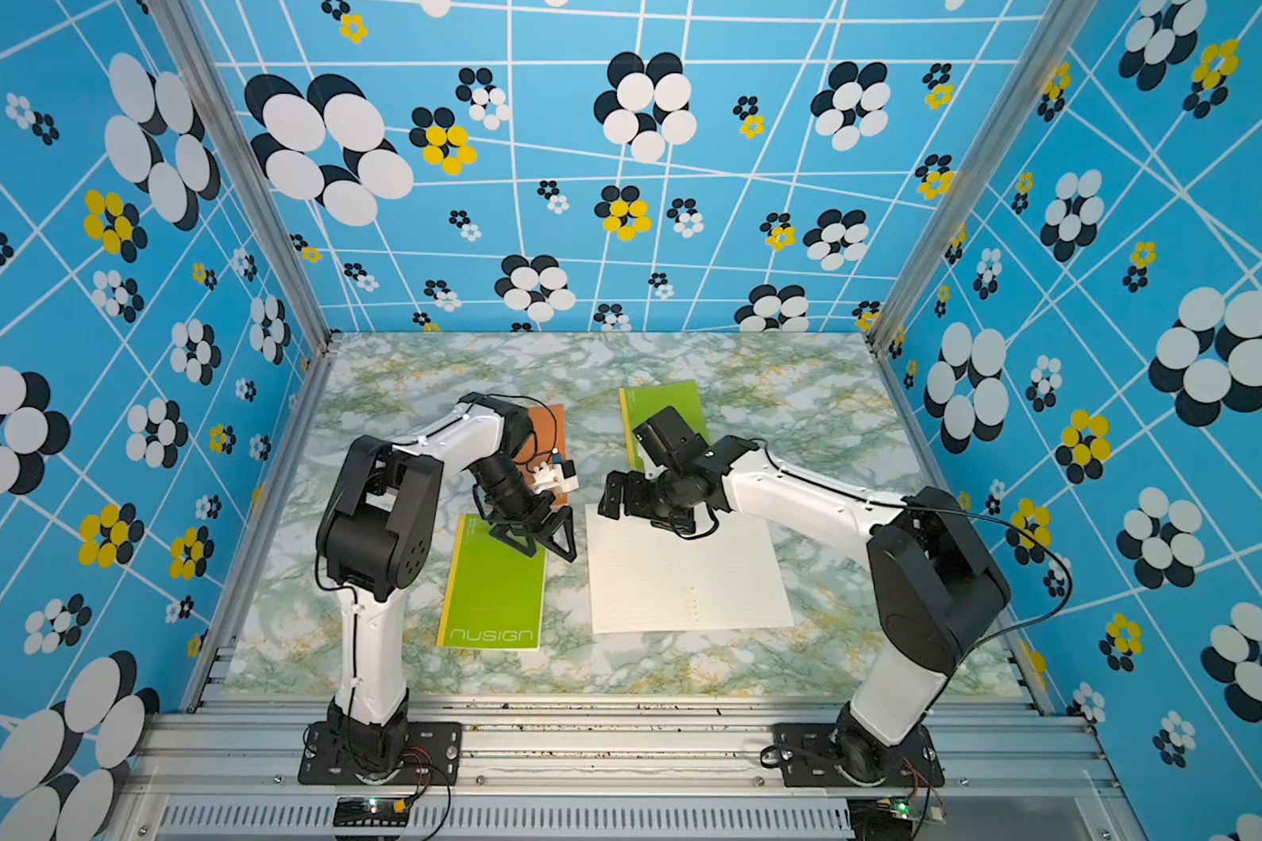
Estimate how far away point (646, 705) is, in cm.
81.6
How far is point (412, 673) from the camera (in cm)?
82.0
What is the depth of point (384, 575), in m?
0.54
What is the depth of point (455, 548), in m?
0.94
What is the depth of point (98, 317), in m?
0.69
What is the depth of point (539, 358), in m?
1.20
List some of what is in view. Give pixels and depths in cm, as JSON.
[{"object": "aluminium frame rail front", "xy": [304, 771], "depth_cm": 73.8}]
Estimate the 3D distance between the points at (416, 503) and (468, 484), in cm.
47.7
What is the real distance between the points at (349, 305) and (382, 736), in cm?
83.0
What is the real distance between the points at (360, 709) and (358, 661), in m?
0.07
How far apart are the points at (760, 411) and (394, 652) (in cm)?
76.9
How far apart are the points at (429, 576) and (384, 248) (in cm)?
60.4
